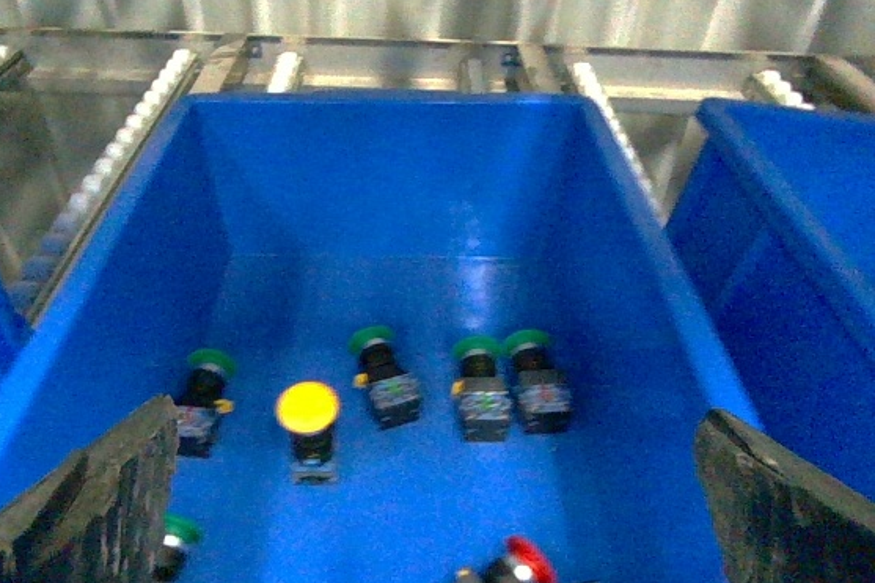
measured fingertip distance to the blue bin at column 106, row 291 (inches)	13
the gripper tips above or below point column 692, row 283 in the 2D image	below
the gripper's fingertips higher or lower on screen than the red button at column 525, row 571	higher
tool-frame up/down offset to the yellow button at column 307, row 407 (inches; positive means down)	9
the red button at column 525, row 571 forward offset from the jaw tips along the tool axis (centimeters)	16
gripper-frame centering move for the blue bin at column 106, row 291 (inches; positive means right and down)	[-7, 5]
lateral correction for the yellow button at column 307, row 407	left
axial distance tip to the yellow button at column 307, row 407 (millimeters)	262
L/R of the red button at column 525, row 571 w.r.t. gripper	right
